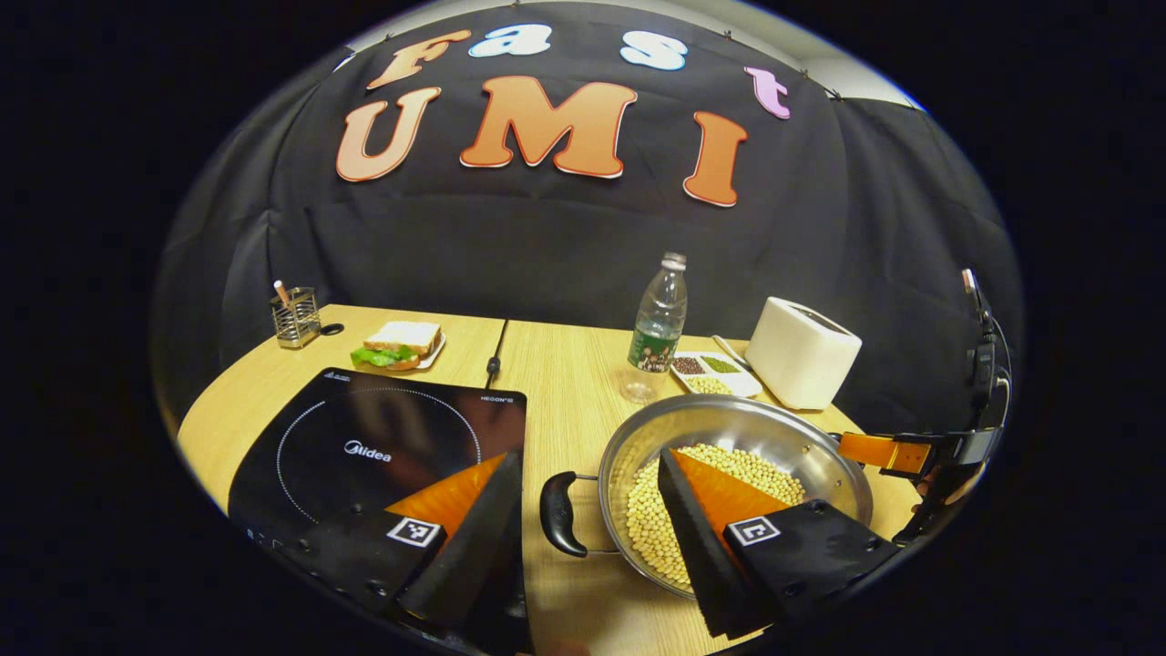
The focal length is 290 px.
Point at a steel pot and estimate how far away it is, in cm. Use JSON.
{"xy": [722, 420], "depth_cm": 28.7}
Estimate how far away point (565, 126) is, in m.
0.462
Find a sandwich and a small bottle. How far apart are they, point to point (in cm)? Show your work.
Sandwich: at (403, 343), depth ≈ 37.5 cm
Small bottle: at (661, 312), depth ≈ 34.6 cm
Offset in the image plane ≈ 36.8 cm
Depth offset = 37.5 − 34.6 = 2.9 cm
Distance = √(offset in the image plane² + depth offset²) = √(36.8² + 2.9²) = 36.9 cm
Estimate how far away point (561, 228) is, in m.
0.575
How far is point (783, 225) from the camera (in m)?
0.564
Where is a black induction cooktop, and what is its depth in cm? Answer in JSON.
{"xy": [370, 435], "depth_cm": 19.6}
